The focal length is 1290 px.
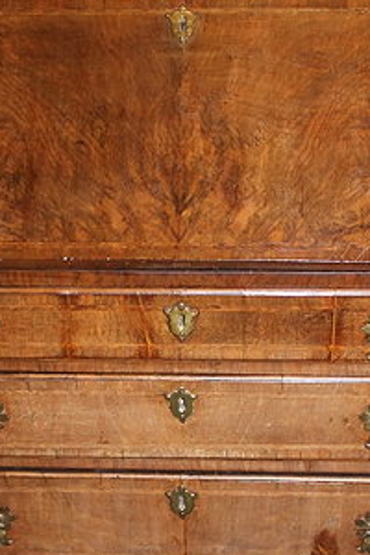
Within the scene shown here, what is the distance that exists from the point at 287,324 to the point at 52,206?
0.47 metres

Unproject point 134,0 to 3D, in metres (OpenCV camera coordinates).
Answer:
(-0.09, -0.51, 2.41)

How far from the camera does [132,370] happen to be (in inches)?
93.3

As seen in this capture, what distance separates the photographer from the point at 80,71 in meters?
2.39

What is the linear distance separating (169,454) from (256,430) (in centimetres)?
18

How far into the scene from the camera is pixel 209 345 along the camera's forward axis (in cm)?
234

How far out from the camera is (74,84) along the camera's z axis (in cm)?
238

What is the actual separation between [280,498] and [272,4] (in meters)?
0.93

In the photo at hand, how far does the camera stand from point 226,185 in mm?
2305

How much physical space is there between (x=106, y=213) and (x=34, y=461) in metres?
0.53

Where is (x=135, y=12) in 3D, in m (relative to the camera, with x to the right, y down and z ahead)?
(-0.09, -0.49, 2.41)

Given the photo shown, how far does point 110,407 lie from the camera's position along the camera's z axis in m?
2.41

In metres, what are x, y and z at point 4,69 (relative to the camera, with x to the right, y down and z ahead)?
(-0.33, -0.38, 2.40)

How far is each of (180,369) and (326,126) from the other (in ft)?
1.68

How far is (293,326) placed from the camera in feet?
7.58

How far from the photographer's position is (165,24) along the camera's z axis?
2.40m

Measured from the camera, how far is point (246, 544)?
2538mm

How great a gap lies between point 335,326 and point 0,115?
717 mm
